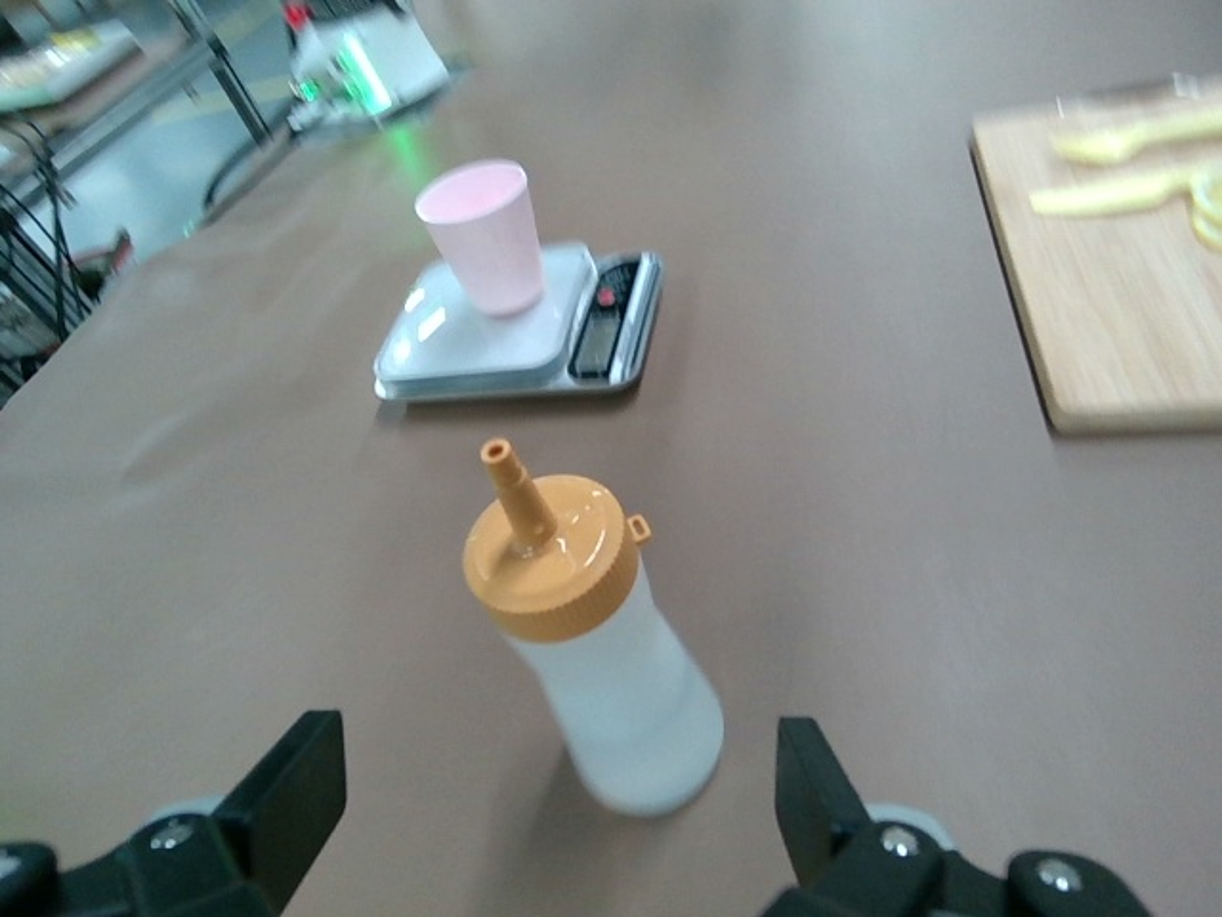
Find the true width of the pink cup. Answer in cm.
6.6 cm.
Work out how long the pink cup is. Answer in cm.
10.3 cm.
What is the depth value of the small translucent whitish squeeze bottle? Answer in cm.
21.7 cm.
